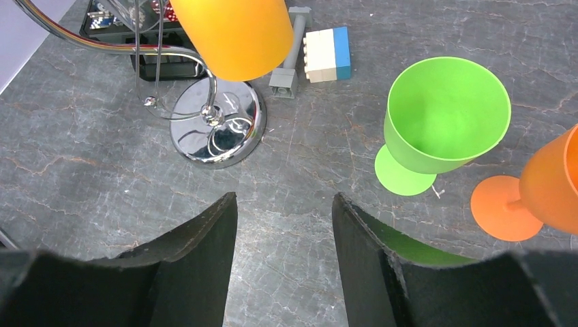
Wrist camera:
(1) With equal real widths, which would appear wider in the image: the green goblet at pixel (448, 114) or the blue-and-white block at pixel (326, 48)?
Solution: The green goblet.
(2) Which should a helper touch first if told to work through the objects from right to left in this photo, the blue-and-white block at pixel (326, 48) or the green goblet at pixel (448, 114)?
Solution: The green goblet.
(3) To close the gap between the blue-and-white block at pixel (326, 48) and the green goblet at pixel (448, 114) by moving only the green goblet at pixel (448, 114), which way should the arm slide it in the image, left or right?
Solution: Left.
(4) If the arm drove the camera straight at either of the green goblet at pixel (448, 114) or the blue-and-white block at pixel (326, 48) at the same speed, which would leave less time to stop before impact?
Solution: The green goblet.
